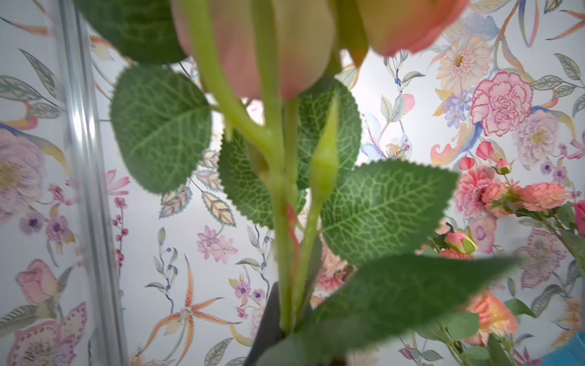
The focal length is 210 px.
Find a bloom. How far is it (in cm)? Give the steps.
Position in the image: (502, 95)
Edge pixels: (482, 123), (521, 79)
Apparent size = √((521 − 482)² + (123 − 79)²) = 59 px
True size ≈ 14.3 cm
Depth = focal length × true size ÷ apparent size = 210 × 14.3 ÷ 59 = 50.9 cm
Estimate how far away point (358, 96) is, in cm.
48.3
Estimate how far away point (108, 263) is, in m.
0.439
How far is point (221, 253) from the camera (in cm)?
47.8
